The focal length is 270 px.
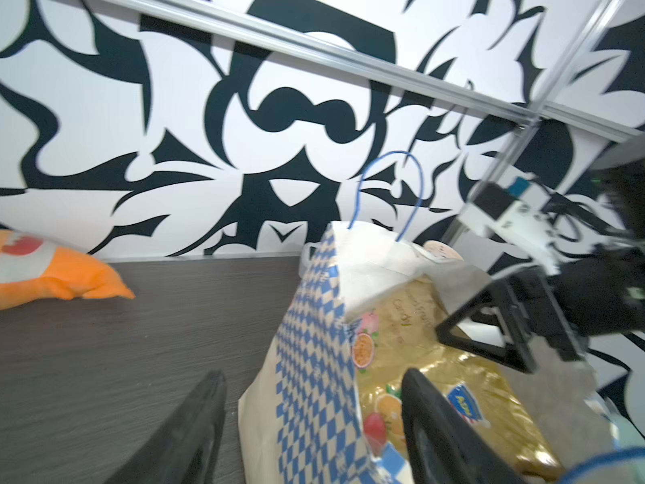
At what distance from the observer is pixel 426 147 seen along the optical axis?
26.61 inches

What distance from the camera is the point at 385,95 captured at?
547mm

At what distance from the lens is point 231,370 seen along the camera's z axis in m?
0.419

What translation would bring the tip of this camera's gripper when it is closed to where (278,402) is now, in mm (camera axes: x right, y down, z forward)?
(-40, 101, 176)

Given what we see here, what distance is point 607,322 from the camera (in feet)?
0.700

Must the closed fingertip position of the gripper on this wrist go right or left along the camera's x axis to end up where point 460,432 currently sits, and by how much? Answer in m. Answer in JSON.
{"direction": "right", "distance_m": 0.038}

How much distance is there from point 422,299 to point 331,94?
0.383 meters

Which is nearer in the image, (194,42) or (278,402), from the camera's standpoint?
(278,402)

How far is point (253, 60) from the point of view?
417 mm

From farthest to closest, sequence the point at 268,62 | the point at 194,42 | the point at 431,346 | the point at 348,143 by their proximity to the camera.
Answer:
the point at 348,143
the point at 268,62
the point at 194,42
the point at 431,346

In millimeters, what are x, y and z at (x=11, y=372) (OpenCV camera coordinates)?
(-394, 153, 330)

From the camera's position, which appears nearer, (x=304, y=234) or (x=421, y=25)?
(x=421, y=25)

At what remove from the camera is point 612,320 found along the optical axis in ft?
0.692

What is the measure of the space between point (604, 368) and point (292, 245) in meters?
0.748

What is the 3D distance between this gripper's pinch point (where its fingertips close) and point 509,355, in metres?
0.213

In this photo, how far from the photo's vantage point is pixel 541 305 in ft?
0.722

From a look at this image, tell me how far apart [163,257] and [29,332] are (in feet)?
0.739

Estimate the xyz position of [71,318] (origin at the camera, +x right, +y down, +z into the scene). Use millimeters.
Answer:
(-380, 107, 396)

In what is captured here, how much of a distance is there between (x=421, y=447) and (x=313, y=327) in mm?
154

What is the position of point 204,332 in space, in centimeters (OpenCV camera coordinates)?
(-19.7, 14.1, 44.8)

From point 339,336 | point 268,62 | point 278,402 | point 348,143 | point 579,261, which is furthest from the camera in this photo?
point 348,143

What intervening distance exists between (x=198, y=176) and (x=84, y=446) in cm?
38.6

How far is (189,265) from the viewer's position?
1.765 feet

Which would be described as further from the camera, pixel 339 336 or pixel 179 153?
pixel 179 153

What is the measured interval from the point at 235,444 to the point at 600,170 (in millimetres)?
450

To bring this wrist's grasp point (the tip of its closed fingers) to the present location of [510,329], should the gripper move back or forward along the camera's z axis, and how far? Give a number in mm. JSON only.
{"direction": "forward", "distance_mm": 128}

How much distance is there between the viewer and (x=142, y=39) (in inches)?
13.74
